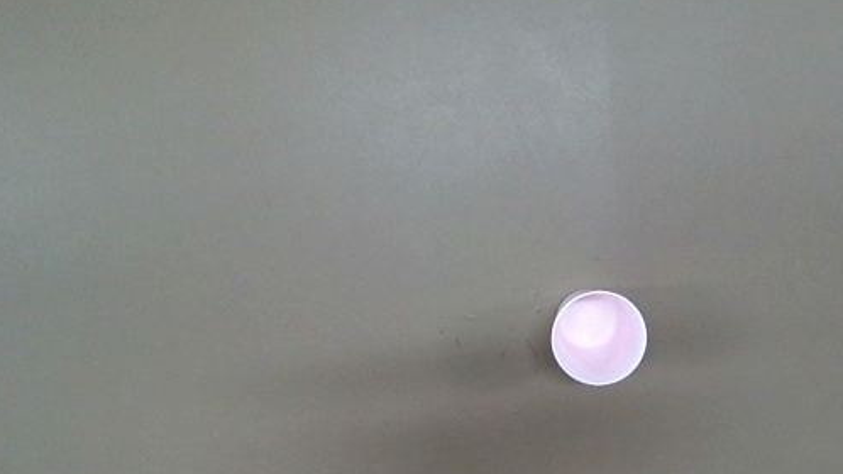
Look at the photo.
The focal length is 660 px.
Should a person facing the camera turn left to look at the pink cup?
Yes
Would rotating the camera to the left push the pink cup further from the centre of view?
Yes
